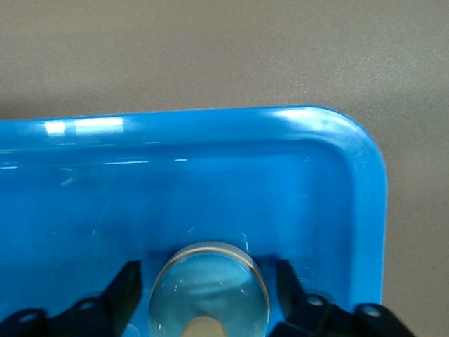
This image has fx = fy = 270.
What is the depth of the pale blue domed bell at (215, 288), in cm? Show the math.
Real size ≈ 5.5 cm
Edges: (153, 288), (266, 288)
Size in pixels = 266 − 153 = 113 px
Depth = focal length × real size / size in pixels = 270 × 5.5 / 113 = 13.1 cm
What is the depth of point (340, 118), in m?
0.110
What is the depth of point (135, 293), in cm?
14.2
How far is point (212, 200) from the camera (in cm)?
15.0
